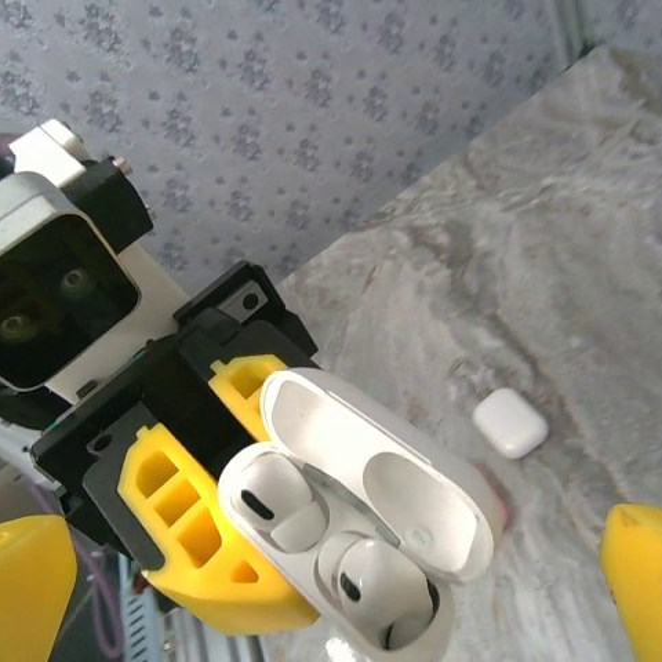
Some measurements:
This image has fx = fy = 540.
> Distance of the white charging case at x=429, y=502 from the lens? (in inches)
4.1 inches
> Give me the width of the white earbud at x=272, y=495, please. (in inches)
0.6 inches
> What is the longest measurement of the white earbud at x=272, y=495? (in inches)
0.9 inches
